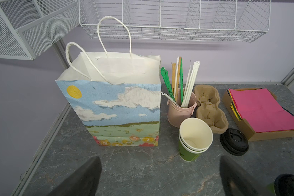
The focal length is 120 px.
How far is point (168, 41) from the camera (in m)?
0.555
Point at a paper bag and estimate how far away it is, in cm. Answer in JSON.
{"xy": [114, 109], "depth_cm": 28.1}
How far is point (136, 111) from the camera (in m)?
0.290
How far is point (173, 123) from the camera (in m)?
0.468
